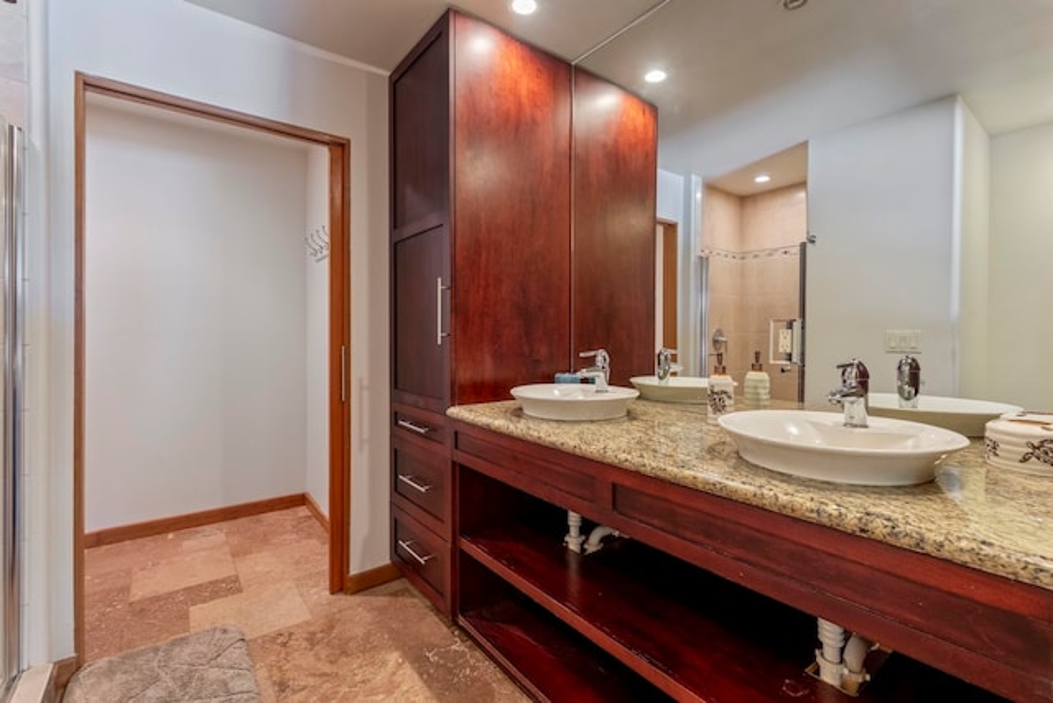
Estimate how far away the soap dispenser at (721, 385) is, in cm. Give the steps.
Endpoints: (717, 351), (717, 419)
Physical span ≈ 19.7 cm
Apparent span = 419 − 351 = 68 px
Focal length ≈ 500 px
Depth = focal length × physical span ÷ apparent span = 500 × 19.7 ÷ 68 = 144.9 cm
